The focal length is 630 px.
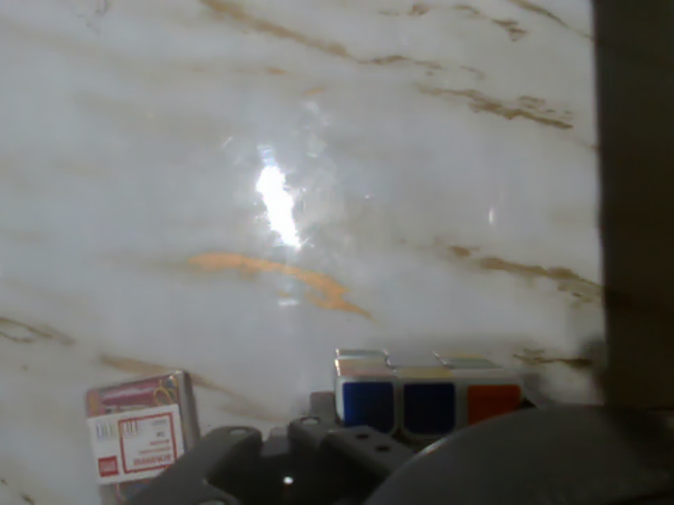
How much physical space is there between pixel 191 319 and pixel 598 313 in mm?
225

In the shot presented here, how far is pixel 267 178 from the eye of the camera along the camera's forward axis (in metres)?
0.358

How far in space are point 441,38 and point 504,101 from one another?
5.0cm

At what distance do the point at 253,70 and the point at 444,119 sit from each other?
11.2cm

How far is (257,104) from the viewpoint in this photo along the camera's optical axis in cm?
36.0

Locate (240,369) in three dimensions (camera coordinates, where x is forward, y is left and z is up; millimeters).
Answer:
(353, 54, -66)

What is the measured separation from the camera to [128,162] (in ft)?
1.175

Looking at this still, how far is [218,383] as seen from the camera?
35.2cm

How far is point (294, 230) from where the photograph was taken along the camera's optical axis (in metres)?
0.357

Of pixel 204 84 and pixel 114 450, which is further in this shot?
pixel 204 84

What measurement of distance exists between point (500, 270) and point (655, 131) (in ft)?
0.378

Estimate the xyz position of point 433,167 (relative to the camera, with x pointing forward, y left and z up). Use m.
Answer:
(0.359, -0.054, 0.048)

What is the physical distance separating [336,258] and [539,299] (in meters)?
0.114

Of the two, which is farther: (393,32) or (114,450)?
(393,32)

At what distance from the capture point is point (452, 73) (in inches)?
14.27

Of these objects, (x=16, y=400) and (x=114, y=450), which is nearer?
(x=114, y=450)

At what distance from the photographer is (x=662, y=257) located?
14.10 inches

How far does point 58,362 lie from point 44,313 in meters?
0.029

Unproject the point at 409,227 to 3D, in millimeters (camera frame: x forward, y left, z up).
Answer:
(358, -40, 14)

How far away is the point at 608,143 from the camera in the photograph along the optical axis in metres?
0.361

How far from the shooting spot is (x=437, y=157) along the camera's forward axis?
360 mm
